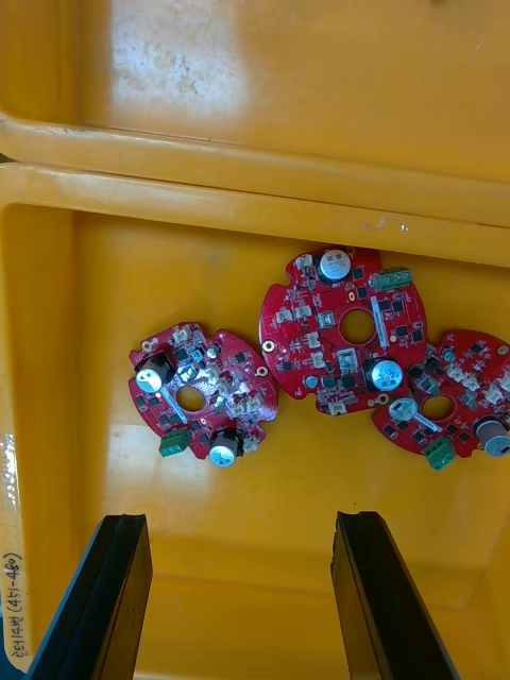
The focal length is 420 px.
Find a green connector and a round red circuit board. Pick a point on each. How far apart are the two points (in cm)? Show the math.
Green connector: pixel (441, 452), depth ≈ 25.8 cm
Round red circuit board: pixel (477, 376), depth ≈ 23.9 cm
Offset across the image ≈ 5.1 cm
Depth offset = 25.8 - 23.9 = 1.9 cm
Straight-line distance = √(offset across the image² + depth offset²) = √(5.1² + 1.9²) = 5.4 cm
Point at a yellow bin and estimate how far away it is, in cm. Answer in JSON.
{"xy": [247, 567], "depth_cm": 31.5}
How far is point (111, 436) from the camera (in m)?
0.278
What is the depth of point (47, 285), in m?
0.214
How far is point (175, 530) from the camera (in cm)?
30.4
